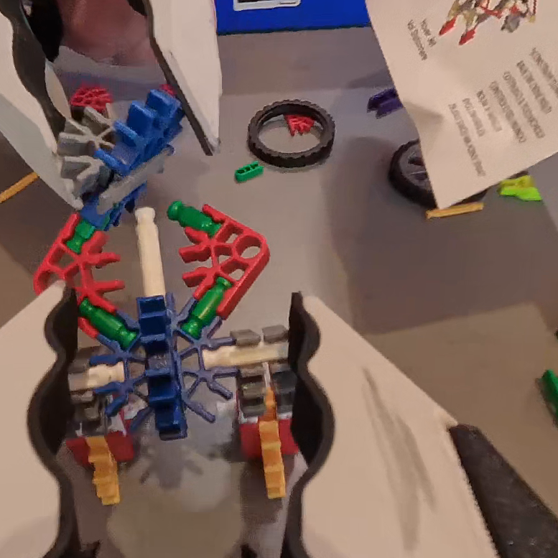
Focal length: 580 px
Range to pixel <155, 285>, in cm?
14.4 cm
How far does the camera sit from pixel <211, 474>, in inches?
7.7 in
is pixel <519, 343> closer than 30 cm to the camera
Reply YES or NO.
YES
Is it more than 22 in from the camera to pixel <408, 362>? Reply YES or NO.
NO
